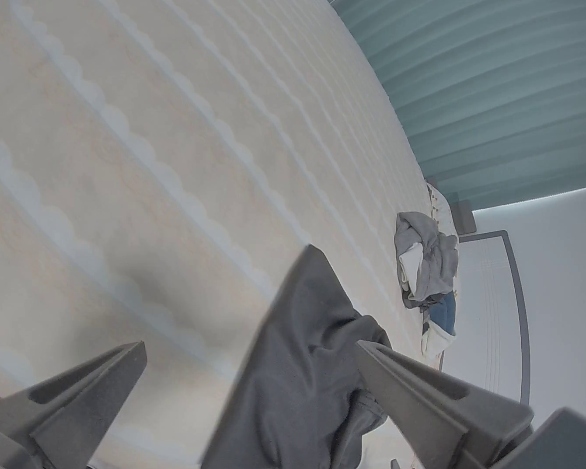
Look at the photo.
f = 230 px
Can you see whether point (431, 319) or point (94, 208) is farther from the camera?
Point (431, 319).
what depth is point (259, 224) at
207 mm.
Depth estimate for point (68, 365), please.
74 mm.
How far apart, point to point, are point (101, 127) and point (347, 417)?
376 mm.
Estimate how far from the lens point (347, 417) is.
233 mm.
